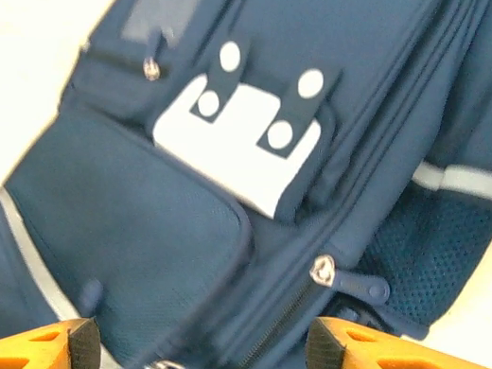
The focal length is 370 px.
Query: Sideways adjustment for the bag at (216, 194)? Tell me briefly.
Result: 0.007 m right or so.
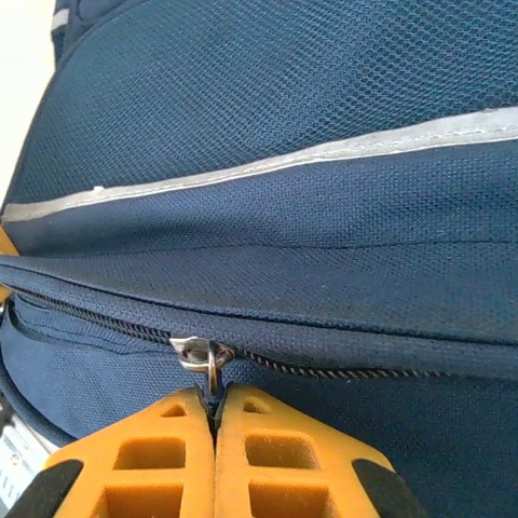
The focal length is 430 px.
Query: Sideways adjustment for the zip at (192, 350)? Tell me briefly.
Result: 0.006 m left or so.
